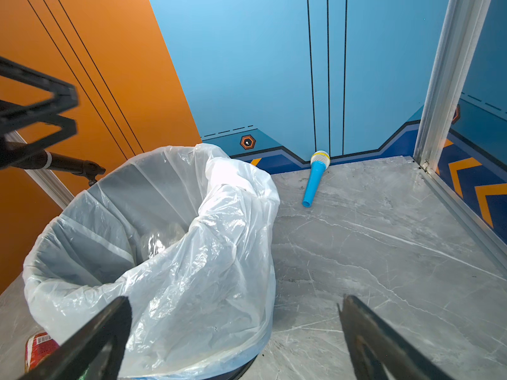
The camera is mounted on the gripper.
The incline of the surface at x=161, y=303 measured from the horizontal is 52°.
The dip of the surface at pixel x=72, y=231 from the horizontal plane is 69°.
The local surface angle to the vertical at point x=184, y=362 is 4°.
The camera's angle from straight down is 52°.
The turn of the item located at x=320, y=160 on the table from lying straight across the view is 68°.
